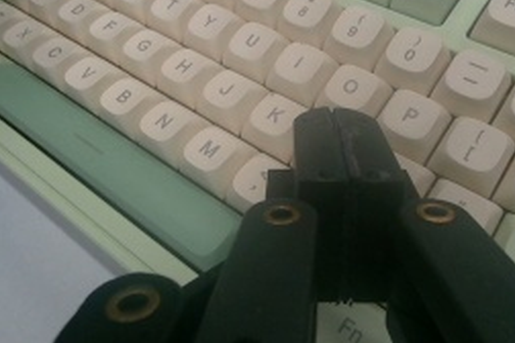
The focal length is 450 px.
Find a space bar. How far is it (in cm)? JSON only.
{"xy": [172, 209], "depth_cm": 12.1}
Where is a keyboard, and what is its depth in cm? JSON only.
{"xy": [127, 58], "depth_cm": 15.0}
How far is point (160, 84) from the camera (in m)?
0.146
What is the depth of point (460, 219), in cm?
7.2
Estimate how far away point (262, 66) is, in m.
0.140
